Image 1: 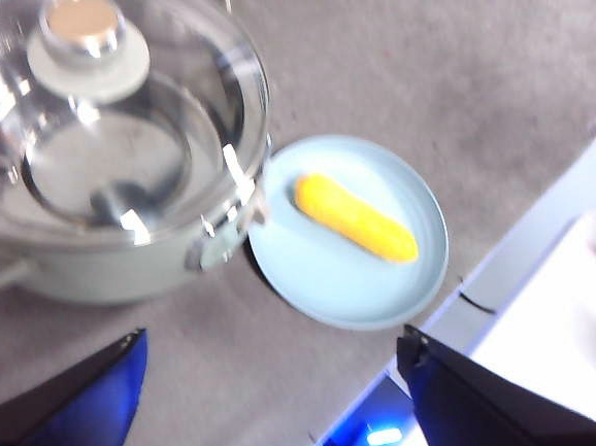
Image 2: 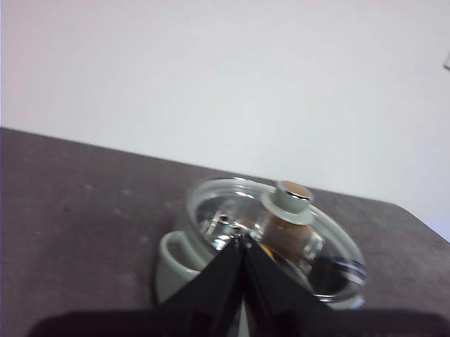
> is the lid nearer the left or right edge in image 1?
Left.
